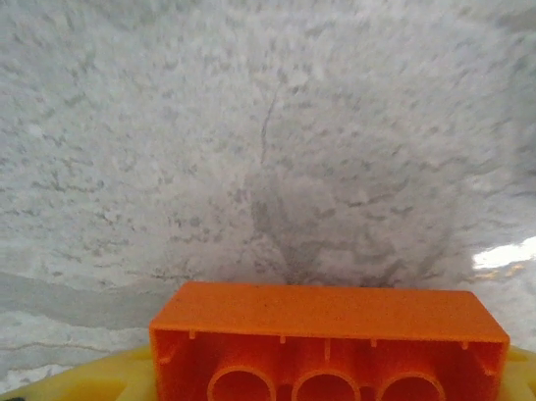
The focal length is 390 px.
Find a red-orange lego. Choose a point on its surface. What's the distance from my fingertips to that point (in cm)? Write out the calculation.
Where the fingertips would meet: at (324, 361), depth ≈ 9.3 cm
Red-orange lego: at (267, 368), depth ≈ 7.5 cm
Forward = object depth - fingertip depth = 7.5 - 9.3 = -1.8 cm
Right of the fingertips ≈ -1.1 cm
Down from the fingertips ≈ -0.5 cm
Straight-line distance = sqrt(forward^2 + right^2 + down^2) = sqrt((-1.8)^2 + (-1.1)^2 + (-0.5)^2) = 2.2 cm
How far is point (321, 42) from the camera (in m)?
0.085
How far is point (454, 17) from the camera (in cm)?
8.4
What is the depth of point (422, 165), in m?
0.091
